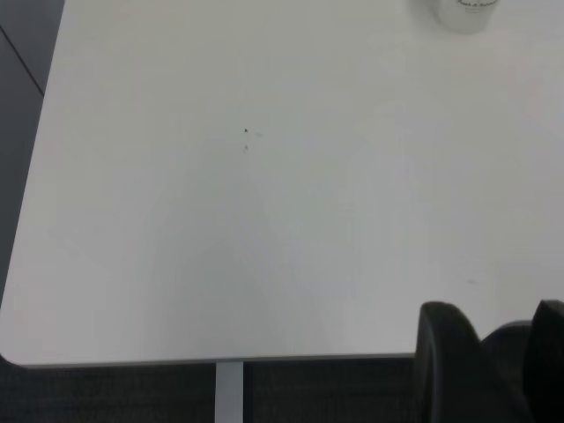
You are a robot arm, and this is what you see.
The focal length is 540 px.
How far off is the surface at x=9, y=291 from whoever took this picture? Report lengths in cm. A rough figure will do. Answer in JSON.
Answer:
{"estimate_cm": 49}
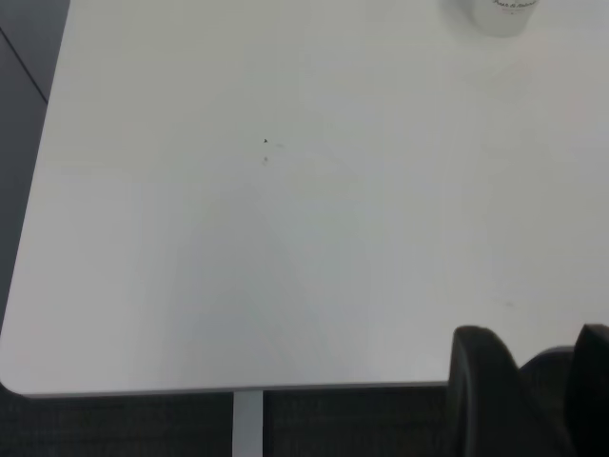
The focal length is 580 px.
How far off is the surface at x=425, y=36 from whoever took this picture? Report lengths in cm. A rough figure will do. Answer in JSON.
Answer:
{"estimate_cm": 62}
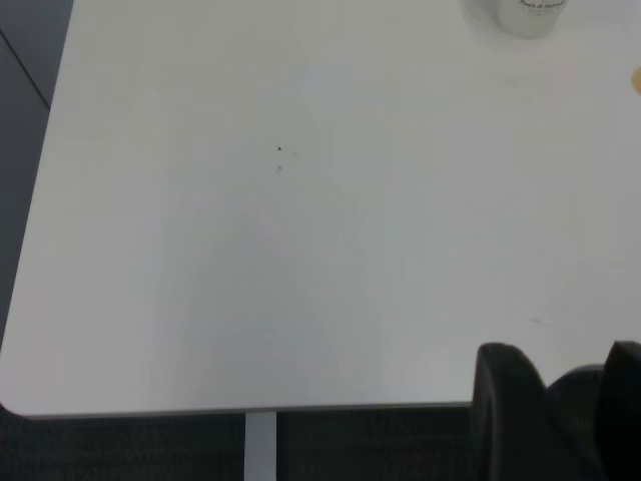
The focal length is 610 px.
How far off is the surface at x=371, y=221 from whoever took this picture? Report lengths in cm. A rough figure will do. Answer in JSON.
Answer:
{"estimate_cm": 53}
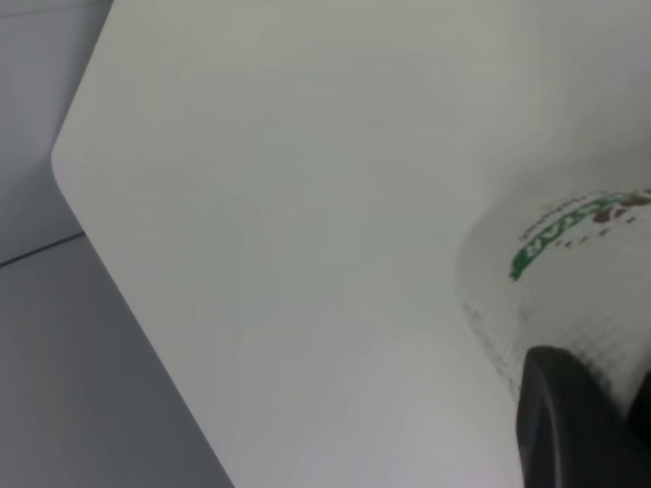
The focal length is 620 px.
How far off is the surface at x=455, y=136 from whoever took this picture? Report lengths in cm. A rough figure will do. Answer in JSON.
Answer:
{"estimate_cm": 27}
